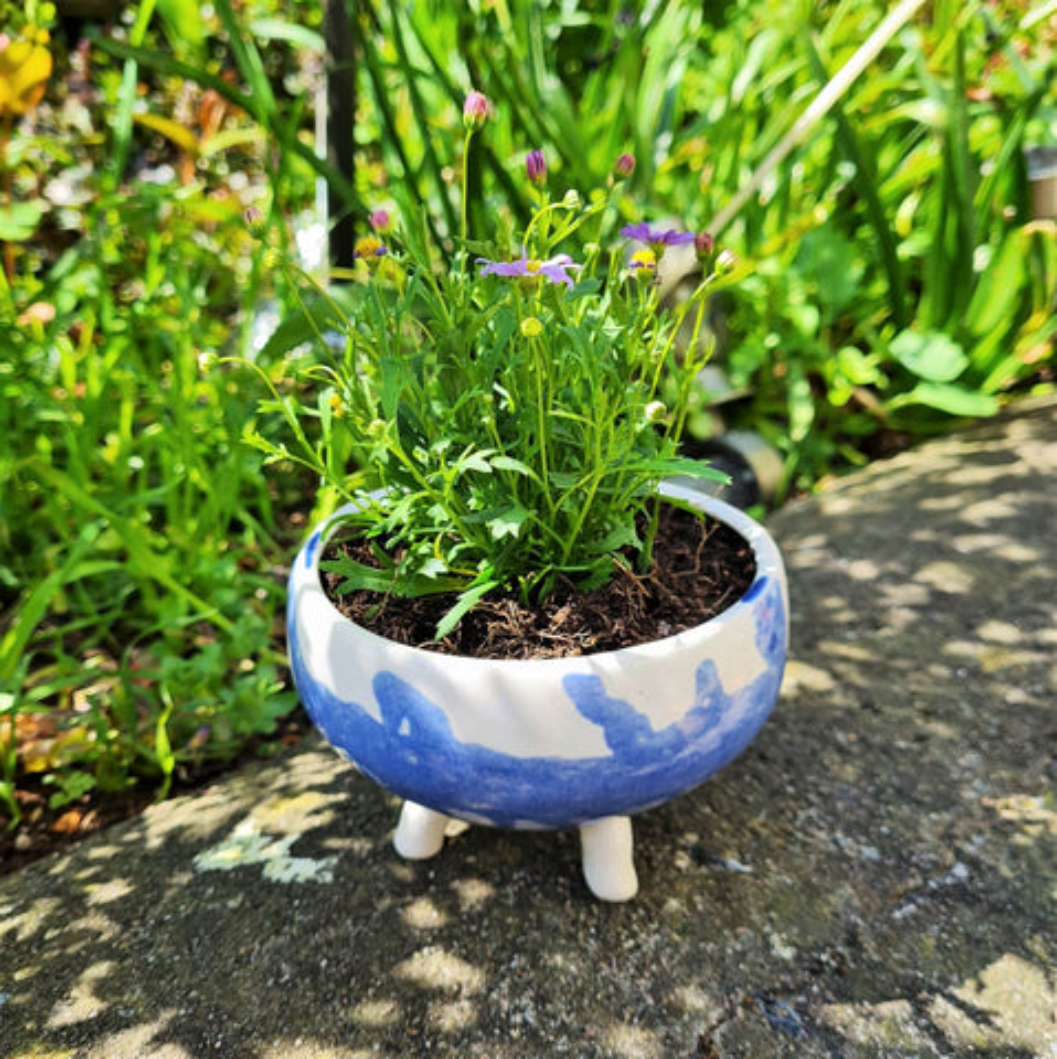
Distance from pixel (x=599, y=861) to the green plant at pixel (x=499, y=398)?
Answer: ~12.9 cm
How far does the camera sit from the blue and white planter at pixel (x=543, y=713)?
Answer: ~35.4 cm
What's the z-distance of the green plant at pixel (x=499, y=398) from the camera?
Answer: ~39.8 cm
